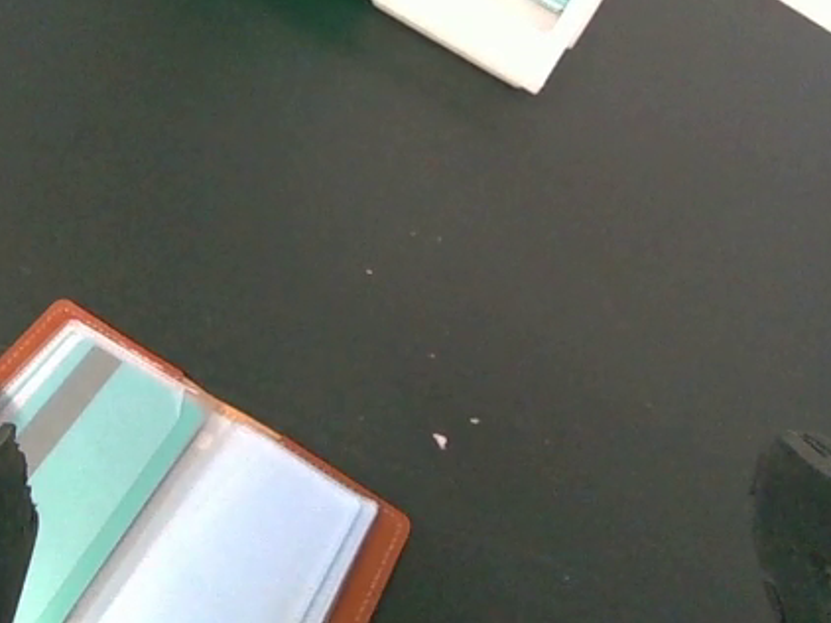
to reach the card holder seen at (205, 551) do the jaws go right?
Nope
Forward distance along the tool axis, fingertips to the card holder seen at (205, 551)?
Roughly 4.2 inches
